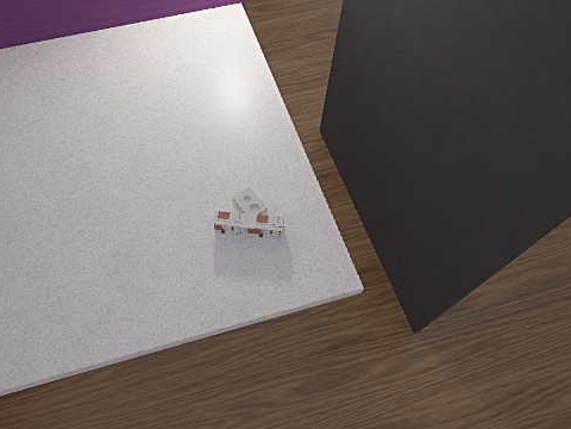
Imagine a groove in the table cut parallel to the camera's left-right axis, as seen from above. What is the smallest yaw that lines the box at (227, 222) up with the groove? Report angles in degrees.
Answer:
5
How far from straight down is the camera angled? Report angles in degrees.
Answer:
30
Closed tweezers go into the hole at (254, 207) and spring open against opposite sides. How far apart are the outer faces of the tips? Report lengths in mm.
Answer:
22
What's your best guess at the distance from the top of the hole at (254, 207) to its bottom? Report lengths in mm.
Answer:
4
